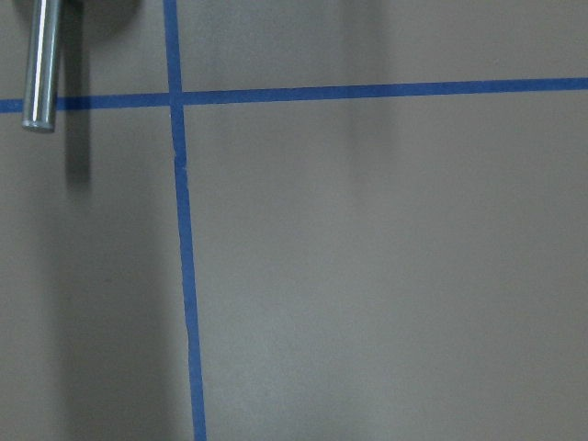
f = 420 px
1. Estimate the true distance between the spot at (116,425) and the spot at (356,384). Answer in a sentence.
The distance is about 0.196 m.
2. Estimate depth: the spot at (116,425). Tell me briefly.
Somewhere near 0.339 m.
3. Depth to the spot at (160,207), please. Answer in a sentence.
That's 0.332 m.
4. How far off is the spot at (201,251) from the spot at (304,195)? Tell me briefly.
Close to 0.093 m.
5. What's the camera depth reading for the spot at (201,251)? Answer in a sentence.
The depth is 0.337 m.
6. Estimate how far from the lens the spot at (356,384) is. Tell me briefly.
About 0.354 m from the camera.
